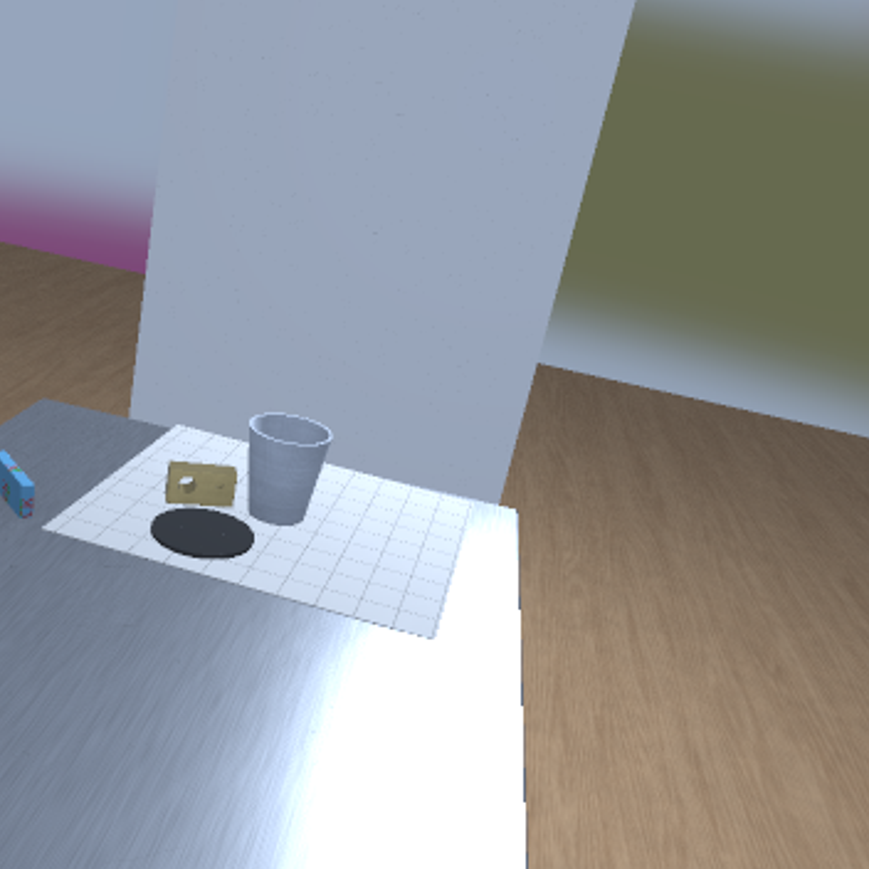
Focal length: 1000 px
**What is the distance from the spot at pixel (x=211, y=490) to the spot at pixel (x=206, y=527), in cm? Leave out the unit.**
5.3

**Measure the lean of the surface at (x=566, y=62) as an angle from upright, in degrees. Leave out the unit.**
0

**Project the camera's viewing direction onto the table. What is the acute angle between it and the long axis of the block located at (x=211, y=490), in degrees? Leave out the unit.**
68

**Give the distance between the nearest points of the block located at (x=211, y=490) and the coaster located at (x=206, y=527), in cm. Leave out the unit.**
1.4

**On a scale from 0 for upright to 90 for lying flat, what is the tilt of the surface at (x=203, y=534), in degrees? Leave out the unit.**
90

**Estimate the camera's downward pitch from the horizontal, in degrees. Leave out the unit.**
18

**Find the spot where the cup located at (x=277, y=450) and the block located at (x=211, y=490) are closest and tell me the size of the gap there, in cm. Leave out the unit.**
1.0

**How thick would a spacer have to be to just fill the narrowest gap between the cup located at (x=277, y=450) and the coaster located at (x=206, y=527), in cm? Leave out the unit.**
2.0

